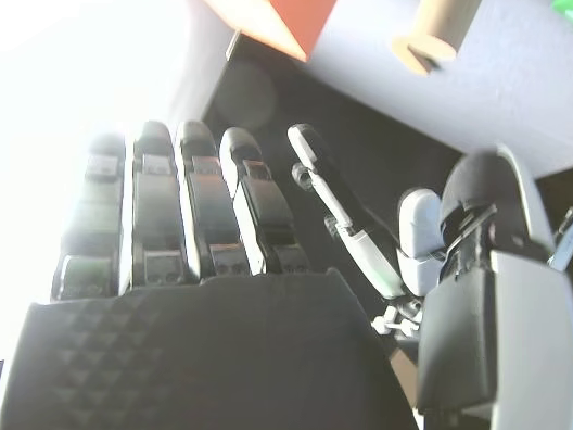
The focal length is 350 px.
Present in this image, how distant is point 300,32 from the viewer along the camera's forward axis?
0.965 ft

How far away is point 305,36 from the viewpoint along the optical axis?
0.306 meters

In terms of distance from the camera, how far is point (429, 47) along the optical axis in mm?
248

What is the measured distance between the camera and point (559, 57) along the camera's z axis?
28.8 cm

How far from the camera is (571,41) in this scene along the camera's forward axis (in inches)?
10.39

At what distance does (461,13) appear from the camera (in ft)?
0.739

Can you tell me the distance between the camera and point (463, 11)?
0.225 m

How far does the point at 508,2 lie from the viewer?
262 millimetres

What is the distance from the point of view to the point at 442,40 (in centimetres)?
22.9
